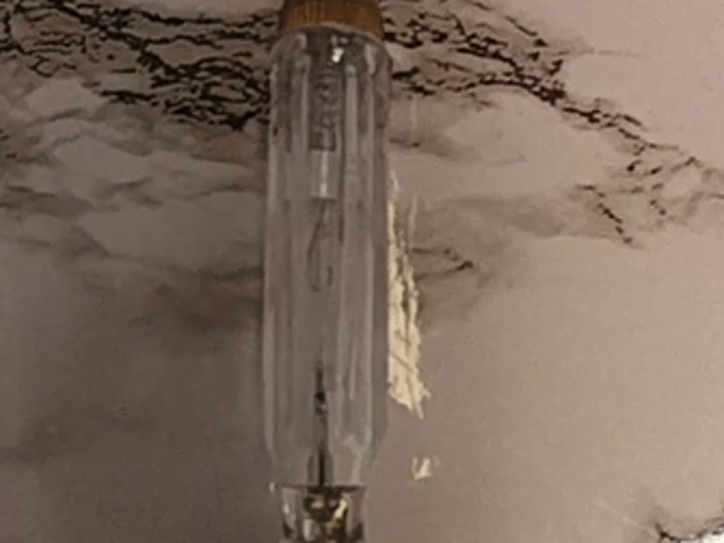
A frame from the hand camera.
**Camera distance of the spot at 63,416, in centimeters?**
9.5 centimeters

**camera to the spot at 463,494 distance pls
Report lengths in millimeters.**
101 millimeters

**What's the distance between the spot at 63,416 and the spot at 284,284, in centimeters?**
3.7 centimeters

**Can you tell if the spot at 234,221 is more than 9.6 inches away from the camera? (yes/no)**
No

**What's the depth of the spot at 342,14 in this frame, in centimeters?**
9.5 centimeters

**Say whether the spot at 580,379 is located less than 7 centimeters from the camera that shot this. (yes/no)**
No

